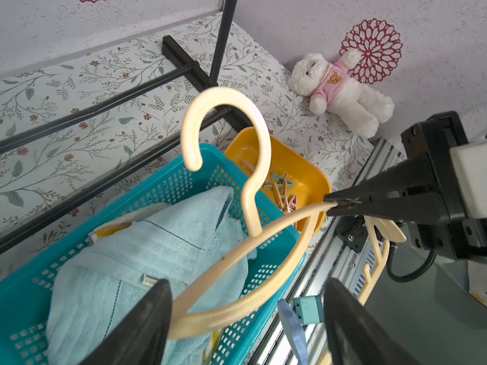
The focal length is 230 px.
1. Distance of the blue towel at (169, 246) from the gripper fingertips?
approximately 0.243m
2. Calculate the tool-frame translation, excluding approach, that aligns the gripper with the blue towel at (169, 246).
left: 0.110m, then down: 0.146m
